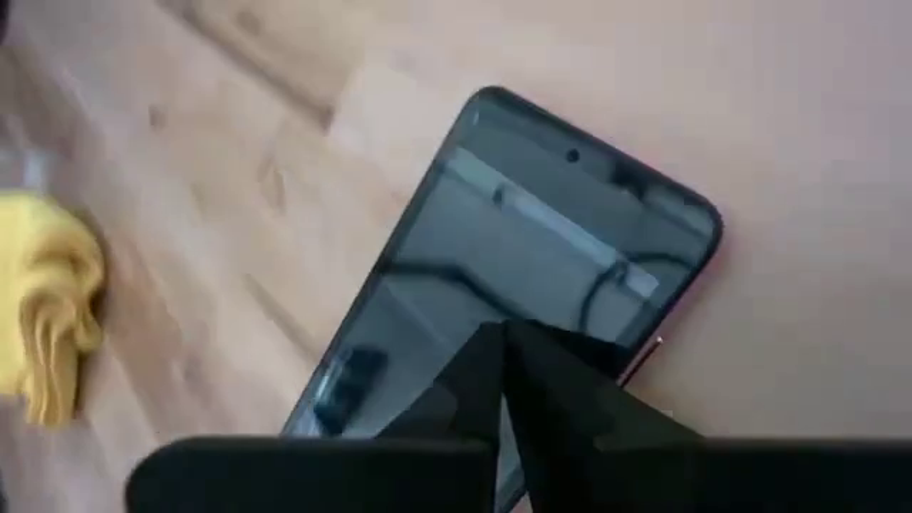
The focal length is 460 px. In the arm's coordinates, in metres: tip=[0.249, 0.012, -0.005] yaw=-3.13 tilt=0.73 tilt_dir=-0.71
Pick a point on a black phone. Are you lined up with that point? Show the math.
Black phone: pixel (572, 244)
Going straight down, the gripper lands at: (523, 334)
Error right in the picture ≈ 0.016 m
Error up in the picture ≈ 0.022 m
Picture right, in the arm's axes = (cos(yaw), sin(yaw)) = (cos(-3.13), sin(-3.13)) = (-1.000, -0.012)
Picture up, in the arm's axes = (-sin(yaw), cos(yaw)) = (0.012, -1.000)
Move = error right × picture right + error up × picture up = 0.016 × (-1.000, -0.012) + 0.022 × (0.012, -1.000) = (-0.016, -0.022) m
Goal = tip + move = (0.249, 0.012) + (-0.016, -0.022) = (0.233, -0.010) m
Distance to move = √((-0.016)² + (-0.022)²) = 0.027 m
Lined up (within 0.02 m)? 0.027 ≥ 0.02, so no
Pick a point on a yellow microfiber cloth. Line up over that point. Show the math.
Yellow microfiber cloth: pixel (52, 321)
Going straight down, the gripper lands at: (523, 334)
Error right in the picture ≈ -0.272 m
Error up in the picture ≈ -0.003 m
Picture right, in the arm's axes = (cos(yaw), sin(yaw)) = (cos(-3.13), sin(-3.13)) = (-1.000, -0.012)
Picture up, in the arm's axes = (-sin(yaw), cos(yaw)) = (0.012, -1.000)
Move = error right × picture right + error up × picture up = -0.272 × (-1.000, -0.012) + (-0.003) × (0.012, -1.000) = (0.272, 0.006) m
Goal = tip + move = (0.249, 0.012) + (0.272, 0.006) = (0.521, 0.018) m
Distance to move = √(0.272² + 0.006²) = 0.272 m
Lined up before moving (within 0.02 m)? 0.272 ≥ 0.02, so no
